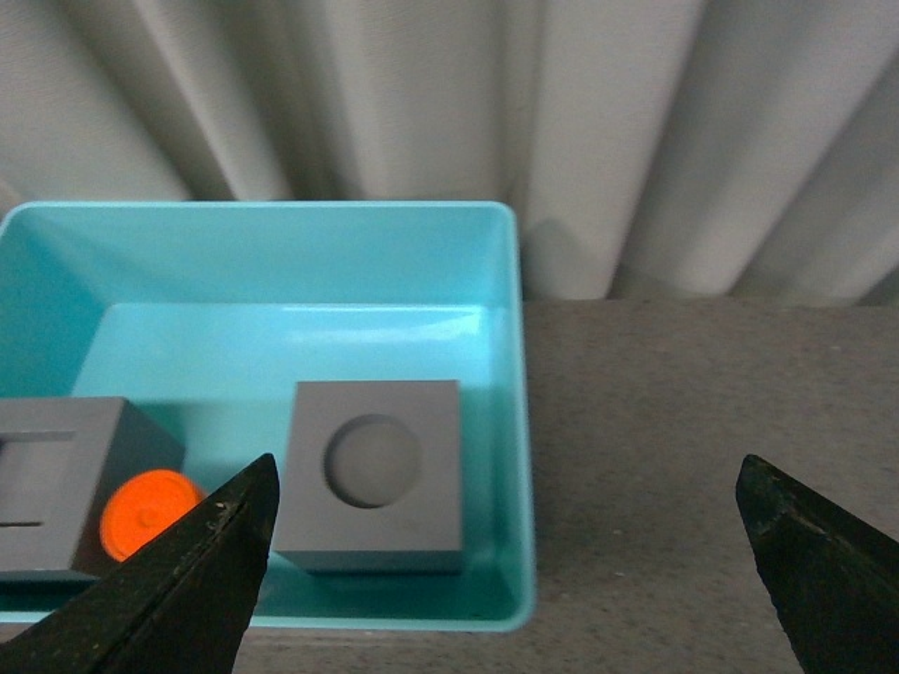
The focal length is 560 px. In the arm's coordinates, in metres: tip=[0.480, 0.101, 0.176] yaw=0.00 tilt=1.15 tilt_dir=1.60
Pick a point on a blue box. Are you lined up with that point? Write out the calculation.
Blue box: pixel (188, 309)
Where the gripper would land if lowered vertically: (488, 621)
Offset right in the picture: about -0.221 m
Offset up in the picture: about 0.227 m
Picture right, in the arm's axes = (cos(yaw), sin(yaw)) = (cos(0.00), sin(0.00)) = (1.000, 0.000)
Picture up, in the arm's axes = (-sin(yaw), cos(yaw)) = (0.000, 1.000)
Move = offset right * picture right + offset up * picture up = -0.221 * (1.000, 0.000) + 0.227 * (0.000, 1.000) = (-0.221, 0.227) m
New position = tip + move = (0.480, 0.101) + (-0.221, 0.227) = (0.259, 0.328) m
Distance to move = sqrt((-0.221)^2 + 0.227^2) = 0.317 m
Lined up (within 0.02 m)? 0.317 >= 0.02, so no
